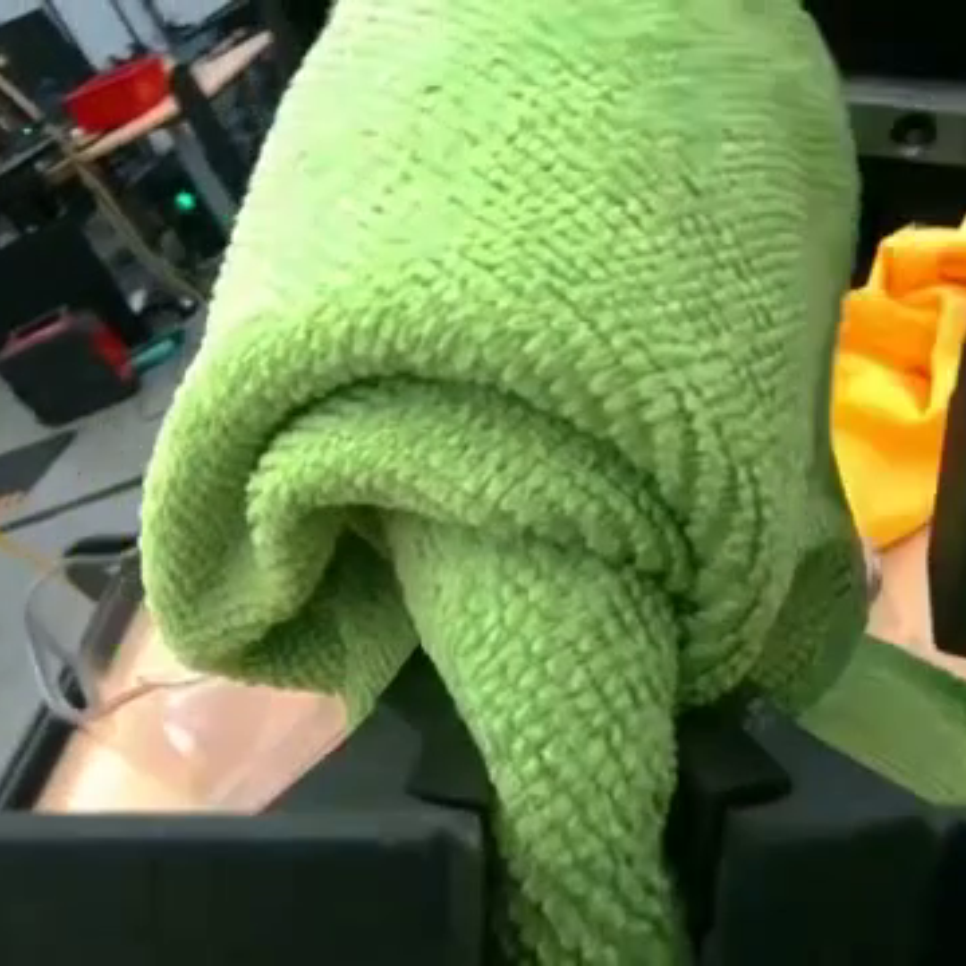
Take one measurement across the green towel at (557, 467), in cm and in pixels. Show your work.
Physical span ≈ 7.6 cm
Endpoints: (145, 578), (827, 395)
Span in the image = sqrt((827 - 145)^2 + (578 - 395)^2) = 706 px
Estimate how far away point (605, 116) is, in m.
0.084
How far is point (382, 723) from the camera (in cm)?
7.0
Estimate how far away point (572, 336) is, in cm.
7.3
